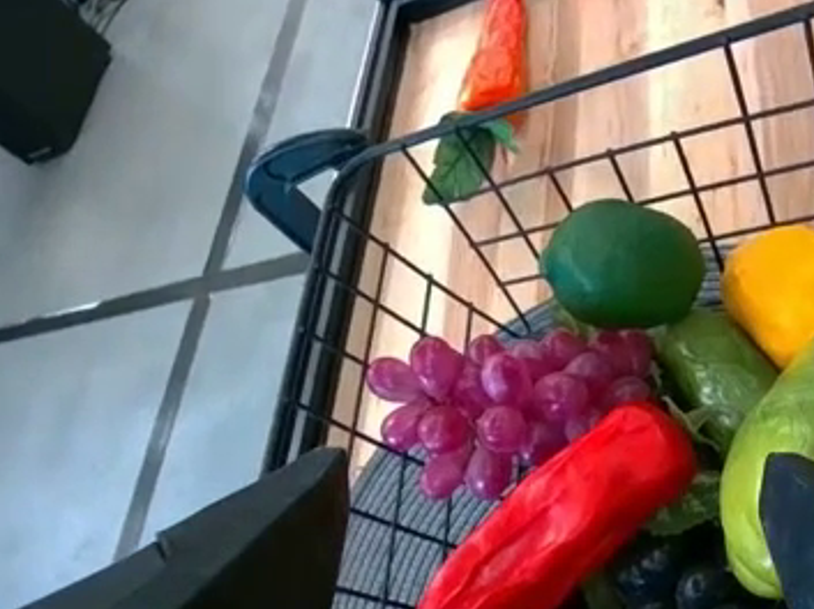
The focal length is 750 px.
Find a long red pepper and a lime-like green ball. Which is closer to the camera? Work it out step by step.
Long red pepper: at (545, 529), depth ≈ 24.4 cm
Lime-like green ball: at (621, 264), depth ≈ 27.3 cm
Comparison: 24.4 < 27.3
Closer to the camera: long red pepper
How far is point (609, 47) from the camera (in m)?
0.45
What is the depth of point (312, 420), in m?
0.41
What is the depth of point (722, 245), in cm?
34.6
